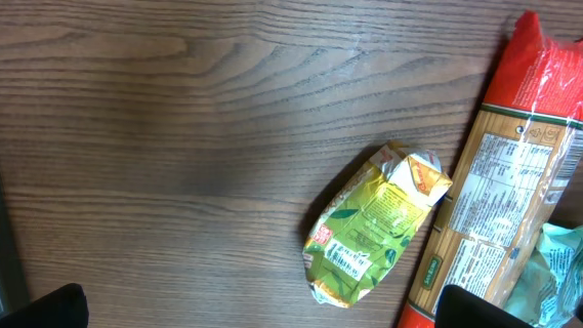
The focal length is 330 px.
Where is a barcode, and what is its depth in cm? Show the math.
Location: (351, 261)
Endpoints: (330, 246), (366, 270)
Span in pixels = sqrt((366 - 330)^2 + (270 - 246)^2) = 43 px
Real span: about 3.4 cm
Depth = focal length * real span / span in pixels = 330 * 3.4 / 43 = 26.1 cm
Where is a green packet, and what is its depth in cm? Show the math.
Location: (374, 214)
Endpoints: (337, 195), (403, 249)
Span in pixels = sqrt((403 - 337)^2 + (249 - 195)^2) = 85 px
Real span: about 6.4 cm
Depth = focal length * real span / span in pixels = 330 * 6.4 / 85 = 24.8 cm
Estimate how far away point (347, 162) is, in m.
0.279
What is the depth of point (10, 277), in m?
0.286
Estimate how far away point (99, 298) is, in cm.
32.0
